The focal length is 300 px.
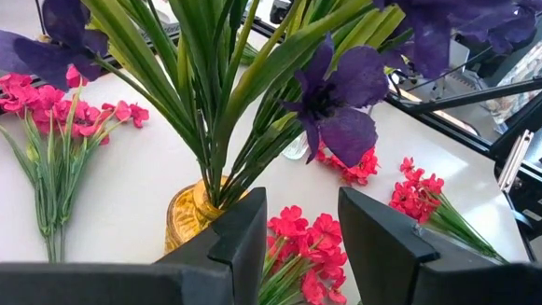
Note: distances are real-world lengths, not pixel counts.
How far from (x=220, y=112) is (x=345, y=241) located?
0.064m

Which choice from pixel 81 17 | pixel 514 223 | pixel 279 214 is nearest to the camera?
pixel 81 17

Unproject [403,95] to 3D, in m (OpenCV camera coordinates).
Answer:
(0.343, -0.147, 0.776)

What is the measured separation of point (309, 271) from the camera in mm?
294

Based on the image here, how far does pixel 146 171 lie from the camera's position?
342 mm

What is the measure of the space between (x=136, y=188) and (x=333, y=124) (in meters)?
0.289

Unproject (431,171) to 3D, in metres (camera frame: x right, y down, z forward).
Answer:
(0.311, 0.036, 0.578)

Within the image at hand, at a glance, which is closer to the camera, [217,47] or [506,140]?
[217,47]

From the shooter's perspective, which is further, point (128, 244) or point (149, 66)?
point (128, 244)

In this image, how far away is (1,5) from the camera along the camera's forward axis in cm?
192.6

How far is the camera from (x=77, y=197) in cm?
29.1

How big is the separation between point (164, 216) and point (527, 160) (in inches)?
33.88

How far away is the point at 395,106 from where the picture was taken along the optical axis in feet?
2.455

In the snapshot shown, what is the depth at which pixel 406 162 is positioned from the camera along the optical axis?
55.0cm

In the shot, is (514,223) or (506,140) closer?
(514,223)

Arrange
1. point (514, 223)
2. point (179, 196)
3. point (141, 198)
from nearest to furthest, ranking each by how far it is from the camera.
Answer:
point (179, 196) < point (141, 198) < point (514, 223)

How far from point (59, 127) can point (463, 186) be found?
65.9cm

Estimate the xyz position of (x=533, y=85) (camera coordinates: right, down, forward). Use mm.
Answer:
(557, -143, 628)

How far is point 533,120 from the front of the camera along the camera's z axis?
66.5 cm

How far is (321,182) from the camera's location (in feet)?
1.433

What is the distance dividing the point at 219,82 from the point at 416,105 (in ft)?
2.430

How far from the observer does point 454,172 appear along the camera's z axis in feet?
2.004

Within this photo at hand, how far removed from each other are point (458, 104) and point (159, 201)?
0.699m
